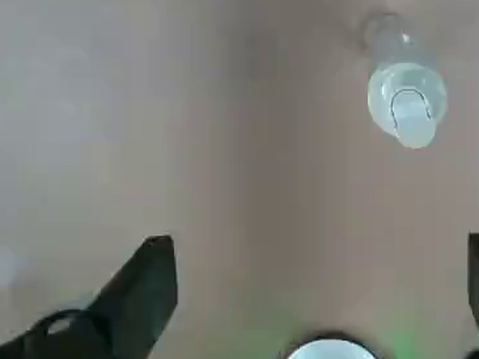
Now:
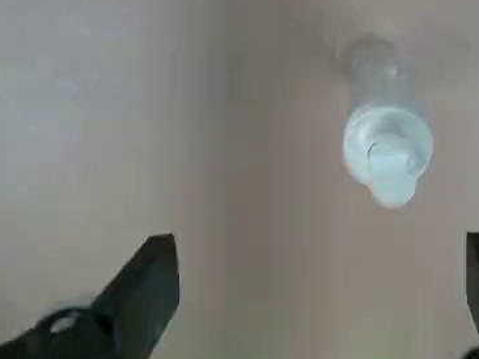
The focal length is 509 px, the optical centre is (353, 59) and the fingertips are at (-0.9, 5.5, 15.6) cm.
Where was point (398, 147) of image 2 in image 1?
[418, 96]
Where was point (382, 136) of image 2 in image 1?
[403, 88]
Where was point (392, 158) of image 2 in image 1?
[413, 105]
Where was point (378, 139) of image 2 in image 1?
[400, 90]
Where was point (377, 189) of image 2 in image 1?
[400, 133]
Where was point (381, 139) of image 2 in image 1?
[402, 90]
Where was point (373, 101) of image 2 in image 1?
[393, 59]
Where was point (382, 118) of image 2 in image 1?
[402, 72]
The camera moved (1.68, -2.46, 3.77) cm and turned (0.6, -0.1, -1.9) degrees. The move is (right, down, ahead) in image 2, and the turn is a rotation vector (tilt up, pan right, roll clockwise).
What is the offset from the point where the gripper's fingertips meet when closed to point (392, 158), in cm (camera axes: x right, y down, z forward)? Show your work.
In image 1: (413, 105)
Lens distortion: small
Without the rotation = (413, 105) rotated by (-0.6, 0.1, 1.9) degrees = (412, 112)
Shift in y = 112 - 158 = -46 px
Pixels from centre = 112 - 59 = 53 px
Depth = (focal length * move down - pixels from centre * move ahead) / shift = (509 * (-2.46) - 53 * 3.77) / (-46) = (-1252.14 - 199.81) / (-46) = -1451.95 / (-46) = 31.6 cm
Right of the camera = (x - centre x) * depth / focal length = (392 - 353) * 31.6 / 509 = 2.4 cm
Down from the camera = (y - centre y) * depth / focal length = (158 - 59) * 31.6 / 509 = 6.1 cm
Offset = (right, down, depth) - fingertips = (2.4, 6.1, 31.6) - (-0.9, 5.5, 15.6) = (3.3, 0.6, 16.0) cm
Would closing now pinch that exact spot? no
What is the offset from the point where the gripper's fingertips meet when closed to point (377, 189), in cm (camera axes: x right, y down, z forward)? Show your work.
In image 1: (400, 133)
Lens distortion: small
Without the rotation = (400, 133) rotated by (-0.6, 0.1, 1.9) degrees = (398, 140)
Shift in y = 140 - 189 = -49 px
Pixels from centre = 140 - 59 = 81 px
Depth = (focal length * move down - pixels from centre * move ahead) / shift = (509 * (-2.46) - 81 * 3.77) / (-49) = (-1252.14 - 305.37) / (-49) = -1557.51 / (-49) = 31.8 cm
Right of the camera = (x - centre x) * depth / focal length = (377 - 353) * 31.8 / 509 = 1.5 cm
Down from the camera = (y - centre y) * depth / focal length = (189 - 59) * 31.8 / 509 = 8.1 cm
Offset = (right, down, depth) - fingertips = (1.5, 8.1, 31.8) - (-0.9, 5.5, 15.6) = (2.4, 2.6, 16.2) cm
Would closing now pinch that exact spot? no
